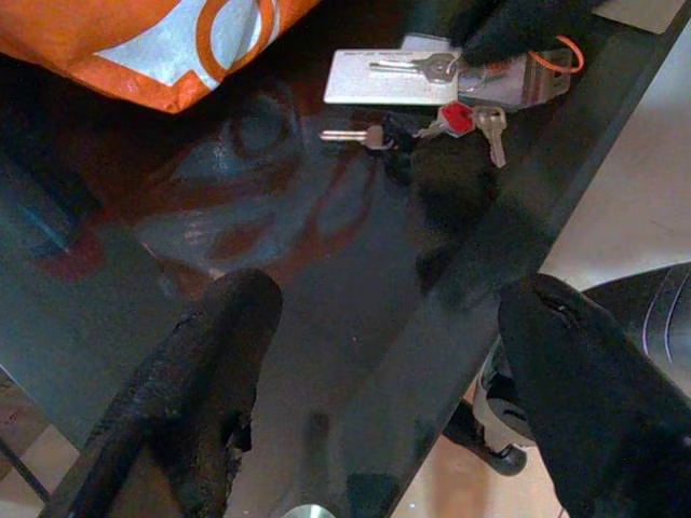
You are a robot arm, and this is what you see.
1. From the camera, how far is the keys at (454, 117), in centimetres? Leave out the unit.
24.2
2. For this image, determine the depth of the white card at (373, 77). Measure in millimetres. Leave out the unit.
263
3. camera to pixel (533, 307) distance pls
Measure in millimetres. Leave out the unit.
85
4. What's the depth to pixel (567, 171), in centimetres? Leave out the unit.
25.0
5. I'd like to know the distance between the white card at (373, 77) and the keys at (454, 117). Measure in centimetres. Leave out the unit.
5.8
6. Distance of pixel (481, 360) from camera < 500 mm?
Yes
